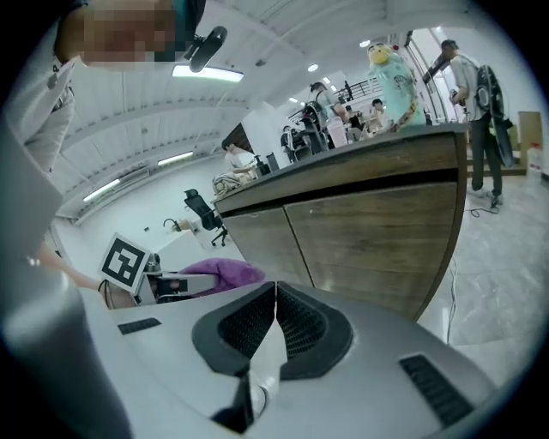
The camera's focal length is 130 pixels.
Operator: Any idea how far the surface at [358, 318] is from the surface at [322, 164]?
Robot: 23.7 cm.
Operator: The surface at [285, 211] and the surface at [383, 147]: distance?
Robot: 25.9 cm.
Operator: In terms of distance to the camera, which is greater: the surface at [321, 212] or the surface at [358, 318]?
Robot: The surface at [321, 212].
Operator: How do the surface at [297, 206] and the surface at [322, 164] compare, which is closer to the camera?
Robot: The surface at [322, 164].
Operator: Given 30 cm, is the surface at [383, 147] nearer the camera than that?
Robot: Yes.
